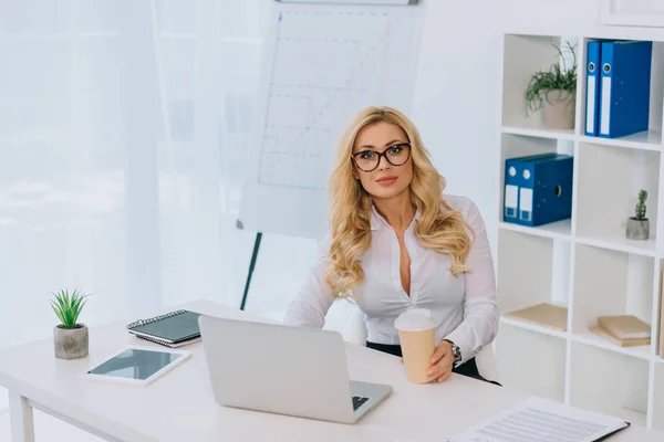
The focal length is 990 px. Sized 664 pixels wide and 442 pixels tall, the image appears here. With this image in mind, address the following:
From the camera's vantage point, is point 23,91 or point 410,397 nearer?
point 410,397

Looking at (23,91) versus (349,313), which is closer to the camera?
(23,91)

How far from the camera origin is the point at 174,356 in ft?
7.73

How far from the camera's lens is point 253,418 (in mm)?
1998

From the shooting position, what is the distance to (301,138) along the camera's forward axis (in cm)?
388

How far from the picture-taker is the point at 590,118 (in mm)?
3361

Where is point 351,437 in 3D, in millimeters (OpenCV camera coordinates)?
(37, 415, 1902)

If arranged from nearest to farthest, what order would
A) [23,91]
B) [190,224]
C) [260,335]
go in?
[260,335], [23,91], [190,224]

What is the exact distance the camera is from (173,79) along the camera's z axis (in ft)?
14.3

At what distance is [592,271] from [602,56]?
77 centimetres

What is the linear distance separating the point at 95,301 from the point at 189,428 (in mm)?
2300

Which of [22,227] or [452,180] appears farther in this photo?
[452,180]

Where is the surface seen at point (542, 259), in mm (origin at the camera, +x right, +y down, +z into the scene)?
(822, 149, 3865)

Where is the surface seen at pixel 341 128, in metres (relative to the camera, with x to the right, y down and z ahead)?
(0.04, -0.35, 3.81)

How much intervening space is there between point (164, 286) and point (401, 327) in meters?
2.50

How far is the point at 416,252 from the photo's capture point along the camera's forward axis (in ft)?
8.65

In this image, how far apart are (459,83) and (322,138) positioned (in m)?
0.88

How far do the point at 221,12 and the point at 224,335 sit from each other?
279cm

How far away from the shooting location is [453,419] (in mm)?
1972

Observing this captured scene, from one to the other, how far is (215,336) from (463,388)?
552 mm

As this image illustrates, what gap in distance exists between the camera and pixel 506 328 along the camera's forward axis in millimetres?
3836

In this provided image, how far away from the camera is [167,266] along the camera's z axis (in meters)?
4.46

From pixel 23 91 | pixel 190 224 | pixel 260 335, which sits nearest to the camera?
pixel 260 335
